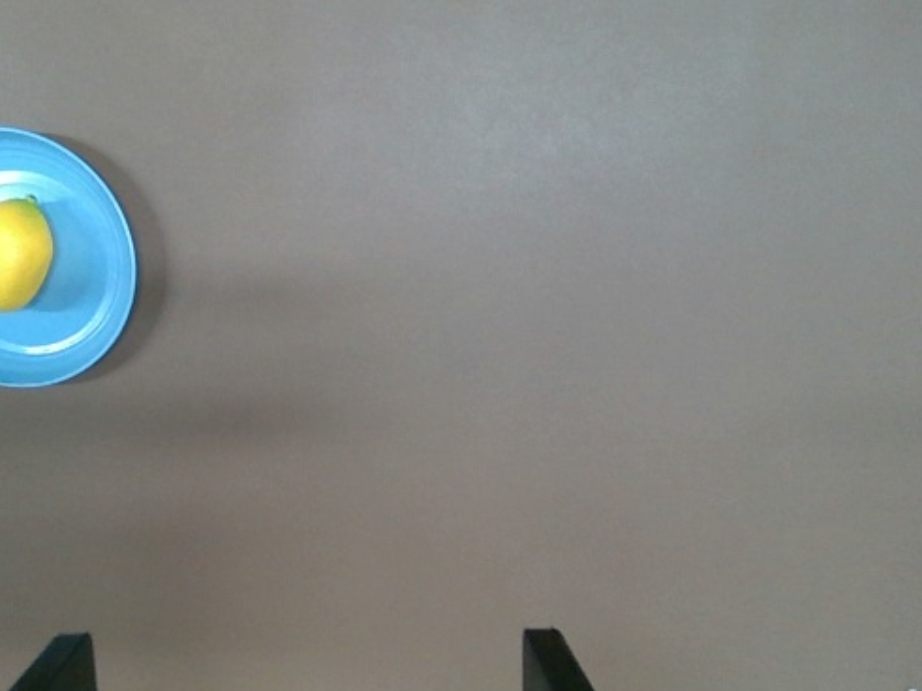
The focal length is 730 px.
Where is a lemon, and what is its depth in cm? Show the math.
Location: (2, 254)
Opposite edges: (2, 201), (2, 310)
Size in the image = 310 - 201 = 109 px
Physical size ≈ 8.0 cm
Depth = focal length × physical size / size in the image = 730 × 8.0 / 109 = 53.6 cm
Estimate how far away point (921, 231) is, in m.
0.557
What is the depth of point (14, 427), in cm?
62.5
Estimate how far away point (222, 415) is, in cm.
61.4
